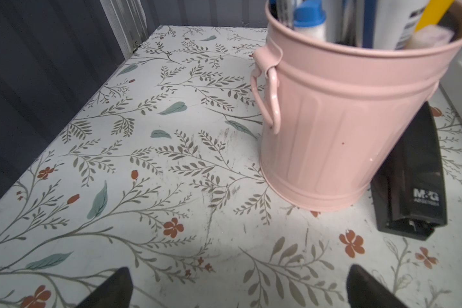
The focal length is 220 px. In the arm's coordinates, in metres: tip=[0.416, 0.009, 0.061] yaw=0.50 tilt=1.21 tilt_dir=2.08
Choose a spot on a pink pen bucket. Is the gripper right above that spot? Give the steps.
Pink pen bucket: at (345, 97)
Spot straight below the gripper: (241, 300)
Offset right in the image ≈ 0.048 m
Offset up in the image ≈ 0.053 m
Image right, in the arm's axes = (cos(yaw), sin(yaw)) = (cos(0.50), sin(0.50)) = (0.878, 0.479)
Image up, in the arm's axes = (-sin(yaw), cos(yaw)) = (-0.479, 0.878)
Move = offset right * image right + offset up * image up = 0.048 * (0.878, 0.479) + 0.053 * (-0.479, 0.878) = (0.017, 0.070) m
Goal = tip + move = (0.416, 0.009) + (0.017, 0.070) = (0.433, 0.079) m
Length of the move = sqrt(0.017^2 + 0.070^2) = 0.072 m
Lined up (within 0.02 m)? 0.072 >= 0.02, so no
